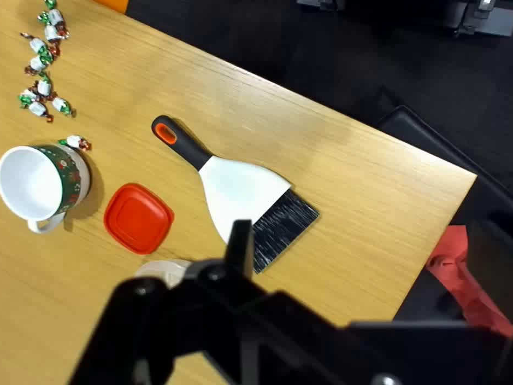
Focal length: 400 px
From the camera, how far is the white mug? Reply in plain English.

Approximately 691 mm.

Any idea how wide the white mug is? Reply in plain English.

Looks like 138 mm.

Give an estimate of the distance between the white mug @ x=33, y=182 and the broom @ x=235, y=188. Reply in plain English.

Estimated: 357 mm.

